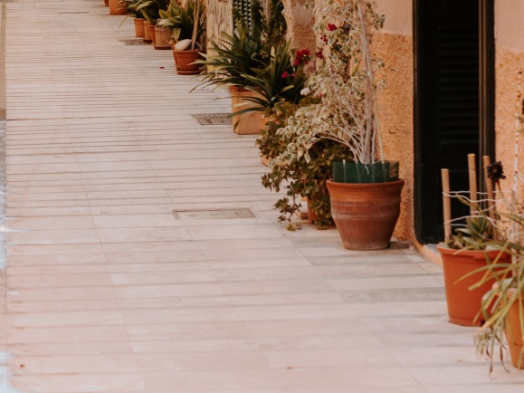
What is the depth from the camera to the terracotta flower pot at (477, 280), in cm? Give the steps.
Opposite edges: (474, 249), (474, 326)
Real size parallel to the image plane ≈ 30.5 cm
Apparent size = 326 − 249 = 77 px
Focal length ≈ 1490 px
Depth = focal length × real size ÷ apparent size = 1490 × 30.5 ÷ 77 = 590.2 cm
